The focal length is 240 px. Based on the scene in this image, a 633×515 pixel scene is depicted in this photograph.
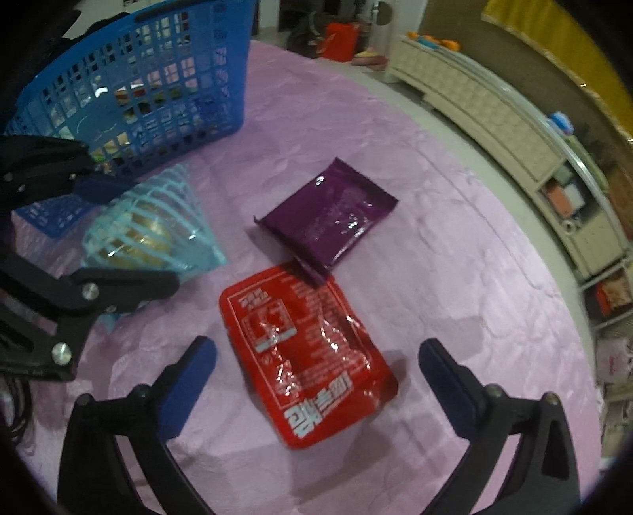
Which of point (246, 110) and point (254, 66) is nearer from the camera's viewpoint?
point (246, 110)

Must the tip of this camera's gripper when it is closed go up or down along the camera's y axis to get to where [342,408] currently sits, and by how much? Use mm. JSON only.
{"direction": "down", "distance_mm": 27}

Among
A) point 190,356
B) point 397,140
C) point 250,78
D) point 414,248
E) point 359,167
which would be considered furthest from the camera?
point 250,78

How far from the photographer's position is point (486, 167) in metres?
0.88

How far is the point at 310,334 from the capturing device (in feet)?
0.36

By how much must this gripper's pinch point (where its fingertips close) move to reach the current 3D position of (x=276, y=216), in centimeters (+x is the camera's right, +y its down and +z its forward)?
(-2.5, -6.6, 0.4)

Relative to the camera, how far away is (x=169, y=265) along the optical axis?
96 millimetres

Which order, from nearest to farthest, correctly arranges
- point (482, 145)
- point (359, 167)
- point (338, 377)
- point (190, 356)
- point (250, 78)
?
point (190, 356)
point (338, 377)
point (359, 167)
point (250, 78)
point (482, 145)

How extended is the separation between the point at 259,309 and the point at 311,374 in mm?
39

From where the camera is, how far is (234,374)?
101mm

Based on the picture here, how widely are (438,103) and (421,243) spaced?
1341 millimetres

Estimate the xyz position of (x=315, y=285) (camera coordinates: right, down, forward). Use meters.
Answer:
(-0.001, 0.008, 0.121)

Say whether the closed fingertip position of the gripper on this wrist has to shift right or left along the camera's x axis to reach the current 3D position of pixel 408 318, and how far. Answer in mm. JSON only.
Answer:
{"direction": "right", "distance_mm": 47}

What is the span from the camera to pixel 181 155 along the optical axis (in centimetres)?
14.9

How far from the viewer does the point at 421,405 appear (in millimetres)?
102

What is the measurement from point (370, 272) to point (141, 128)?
170 mm

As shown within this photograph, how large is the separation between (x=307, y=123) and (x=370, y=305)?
0.16m

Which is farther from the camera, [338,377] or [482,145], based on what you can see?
[482,145]

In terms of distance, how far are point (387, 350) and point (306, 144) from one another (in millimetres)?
151

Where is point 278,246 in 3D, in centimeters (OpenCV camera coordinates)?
(-2.1, -1.3, 13.0)

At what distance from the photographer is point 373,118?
7.61 inches

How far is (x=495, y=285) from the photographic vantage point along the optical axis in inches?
5.28

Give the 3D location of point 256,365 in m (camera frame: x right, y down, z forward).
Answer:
(-0.028, 0.043, 0.102)

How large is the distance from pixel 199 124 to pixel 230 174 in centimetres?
4.8

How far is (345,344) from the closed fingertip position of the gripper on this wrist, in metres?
0.02

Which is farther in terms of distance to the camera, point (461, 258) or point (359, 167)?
point (359, 167)

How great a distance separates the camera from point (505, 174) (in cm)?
88.4
